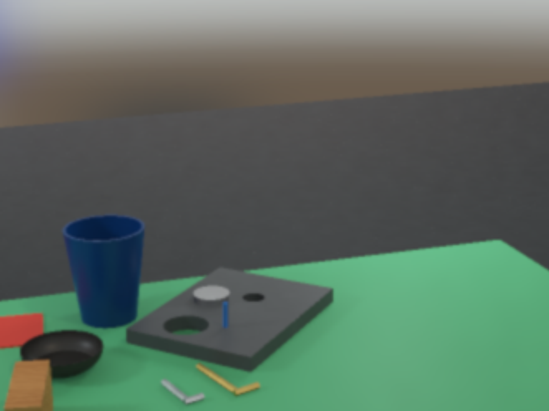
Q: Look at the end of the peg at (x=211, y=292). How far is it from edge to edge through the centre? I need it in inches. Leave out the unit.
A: 1.6
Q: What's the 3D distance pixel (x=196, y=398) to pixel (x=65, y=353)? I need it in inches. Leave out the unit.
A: 6.8
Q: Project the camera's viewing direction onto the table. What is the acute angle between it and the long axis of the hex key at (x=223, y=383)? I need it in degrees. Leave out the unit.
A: 36
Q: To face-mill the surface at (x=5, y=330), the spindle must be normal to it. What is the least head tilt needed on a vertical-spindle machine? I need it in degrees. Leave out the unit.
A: 0
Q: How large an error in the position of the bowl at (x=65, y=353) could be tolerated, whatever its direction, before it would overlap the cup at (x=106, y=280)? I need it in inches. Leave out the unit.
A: 2.2
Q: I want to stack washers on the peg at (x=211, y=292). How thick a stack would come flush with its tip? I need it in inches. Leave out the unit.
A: 0.3
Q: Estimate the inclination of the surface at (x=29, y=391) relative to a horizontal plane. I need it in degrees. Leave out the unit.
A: 0
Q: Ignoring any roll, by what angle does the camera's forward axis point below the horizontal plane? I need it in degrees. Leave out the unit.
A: 18
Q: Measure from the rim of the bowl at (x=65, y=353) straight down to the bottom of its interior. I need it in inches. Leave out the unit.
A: 0.7
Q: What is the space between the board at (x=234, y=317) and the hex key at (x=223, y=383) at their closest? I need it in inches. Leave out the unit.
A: 0.5
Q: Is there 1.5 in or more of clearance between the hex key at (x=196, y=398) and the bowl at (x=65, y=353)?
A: Yes.
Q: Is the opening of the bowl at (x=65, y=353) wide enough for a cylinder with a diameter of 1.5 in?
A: Yes.
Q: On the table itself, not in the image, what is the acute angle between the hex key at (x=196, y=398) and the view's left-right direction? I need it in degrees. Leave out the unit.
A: 56
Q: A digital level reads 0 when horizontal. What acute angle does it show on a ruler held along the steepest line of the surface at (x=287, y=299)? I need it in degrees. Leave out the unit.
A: 0
